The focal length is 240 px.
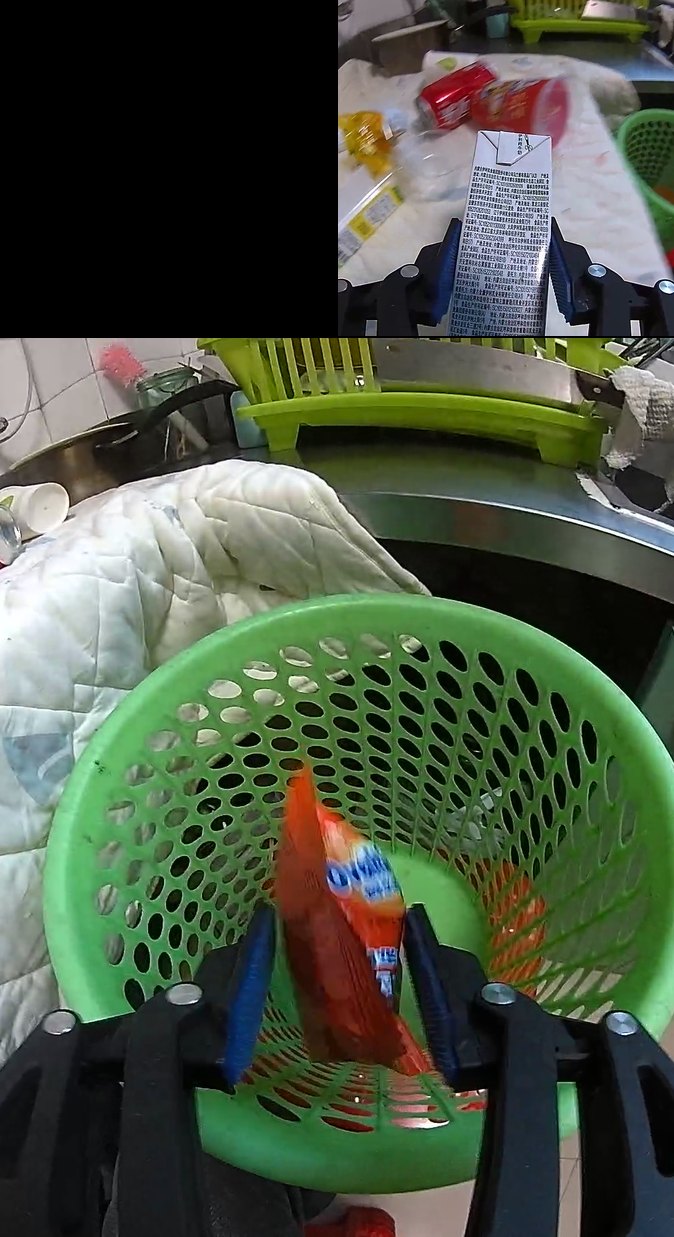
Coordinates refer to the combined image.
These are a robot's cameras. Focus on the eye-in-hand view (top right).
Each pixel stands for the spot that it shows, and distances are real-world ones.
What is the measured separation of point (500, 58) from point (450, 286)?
19.10 inches

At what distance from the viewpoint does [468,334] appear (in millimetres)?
84

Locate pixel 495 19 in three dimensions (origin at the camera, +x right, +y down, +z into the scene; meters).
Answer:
(-0.027, -0.405, 0.577)

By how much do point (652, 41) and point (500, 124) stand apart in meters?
0.59

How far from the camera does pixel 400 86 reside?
1.478 feet

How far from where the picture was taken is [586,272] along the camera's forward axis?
0.08 meters

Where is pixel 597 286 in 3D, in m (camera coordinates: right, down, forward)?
(0.031, 0.039, 0.070)

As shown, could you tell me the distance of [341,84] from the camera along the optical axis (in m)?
0.44

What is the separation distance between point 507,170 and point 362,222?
166 mm

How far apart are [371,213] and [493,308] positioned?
0.17 meters

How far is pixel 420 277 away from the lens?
7.6cm

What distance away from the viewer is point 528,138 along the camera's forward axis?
0.422 ft

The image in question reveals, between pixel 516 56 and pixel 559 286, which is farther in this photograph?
pixel 516 56

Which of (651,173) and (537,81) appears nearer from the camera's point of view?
(537,81)

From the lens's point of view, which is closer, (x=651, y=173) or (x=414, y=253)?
(x=414, y=253)

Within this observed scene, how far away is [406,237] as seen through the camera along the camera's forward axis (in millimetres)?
213

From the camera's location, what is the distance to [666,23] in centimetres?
43.2
